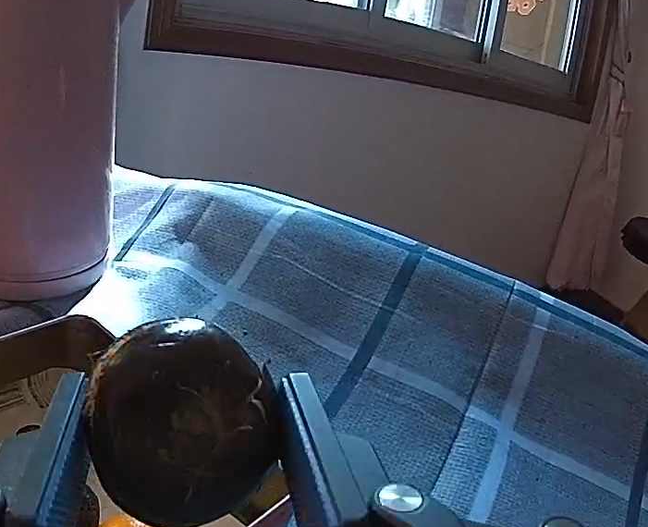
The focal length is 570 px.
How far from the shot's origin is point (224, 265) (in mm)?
407

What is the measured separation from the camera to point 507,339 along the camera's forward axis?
1.218 feet

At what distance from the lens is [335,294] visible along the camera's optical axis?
1.284ft

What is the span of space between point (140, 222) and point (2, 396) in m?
0.227

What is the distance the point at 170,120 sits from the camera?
1132mm

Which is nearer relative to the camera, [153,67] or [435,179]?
[153,67]

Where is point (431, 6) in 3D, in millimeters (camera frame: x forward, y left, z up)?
(1570, -357, 754)

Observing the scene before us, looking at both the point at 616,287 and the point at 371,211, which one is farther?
the point at 616,287

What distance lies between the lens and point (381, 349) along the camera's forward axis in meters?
0.362

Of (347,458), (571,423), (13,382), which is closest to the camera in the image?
(347,458)

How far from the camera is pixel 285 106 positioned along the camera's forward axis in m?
1.288

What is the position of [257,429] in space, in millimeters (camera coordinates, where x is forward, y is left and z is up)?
(107, 12, -32)

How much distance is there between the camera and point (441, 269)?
40.6 centimetres

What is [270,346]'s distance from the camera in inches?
14.11

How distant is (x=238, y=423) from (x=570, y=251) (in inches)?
95.80

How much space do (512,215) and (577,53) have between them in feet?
2.376

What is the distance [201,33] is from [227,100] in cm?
16.3

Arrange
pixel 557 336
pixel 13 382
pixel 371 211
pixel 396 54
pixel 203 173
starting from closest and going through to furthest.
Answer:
pixel 13 382 < pixel 557 336 < pixel 203 173 < pixel 396 54 < pixel 371 211

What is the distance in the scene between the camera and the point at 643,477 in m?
0.309

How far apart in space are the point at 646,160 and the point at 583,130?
1.163ft

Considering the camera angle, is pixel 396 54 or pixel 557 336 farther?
pixel 396 54

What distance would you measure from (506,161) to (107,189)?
5.761ft

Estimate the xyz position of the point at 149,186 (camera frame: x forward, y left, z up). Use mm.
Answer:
(475, 151, 68)
